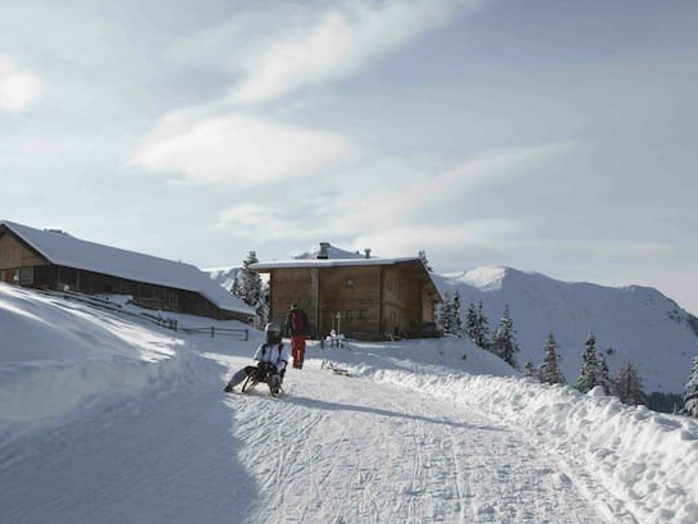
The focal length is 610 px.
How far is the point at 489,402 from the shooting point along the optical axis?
13381 mm

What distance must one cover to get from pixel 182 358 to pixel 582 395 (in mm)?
9590

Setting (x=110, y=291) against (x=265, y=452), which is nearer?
(x=265, y=452)

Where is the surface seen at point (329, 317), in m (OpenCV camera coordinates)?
(-1.21, 3.47, 37.63)

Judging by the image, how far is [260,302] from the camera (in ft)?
216

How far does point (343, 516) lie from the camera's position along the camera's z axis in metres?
5.40

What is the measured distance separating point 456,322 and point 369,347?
119 feet

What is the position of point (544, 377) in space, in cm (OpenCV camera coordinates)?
(1860, 1102, 5741)

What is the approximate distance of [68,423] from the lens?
787 centimetres

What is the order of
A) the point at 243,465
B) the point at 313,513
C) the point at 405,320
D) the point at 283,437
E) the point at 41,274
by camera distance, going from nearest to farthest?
the point at 313,513 → the point at 243,465 → the point at 283,437 → the point at 41,274 → the point at 405,320

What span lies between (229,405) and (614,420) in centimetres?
629

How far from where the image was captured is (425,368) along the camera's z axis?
23.7 meters

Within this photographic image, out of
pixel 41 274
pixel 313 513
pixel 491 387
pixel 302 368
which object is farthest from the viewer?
pixel 41 274

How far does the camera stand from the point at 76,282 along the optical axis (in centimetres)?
3610

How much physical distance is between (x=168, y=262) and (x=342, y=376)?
29.6m

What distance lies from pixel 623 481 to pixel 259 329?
121 ft

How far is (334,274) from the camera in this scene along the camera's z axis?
37.9m

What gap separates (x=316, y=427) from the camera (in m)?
9.22

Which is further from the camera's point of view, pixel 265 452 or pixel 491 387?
pixel 491 387

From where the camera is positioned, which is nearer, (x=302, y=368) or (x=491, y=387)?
(x=491, y=387)

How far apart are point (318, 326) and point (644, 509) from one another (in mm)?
31339

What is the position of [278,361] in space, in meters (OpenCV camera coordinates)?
(-1.47, 2.09, 12.51)

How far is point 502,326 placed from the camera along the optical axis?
67.4 meters
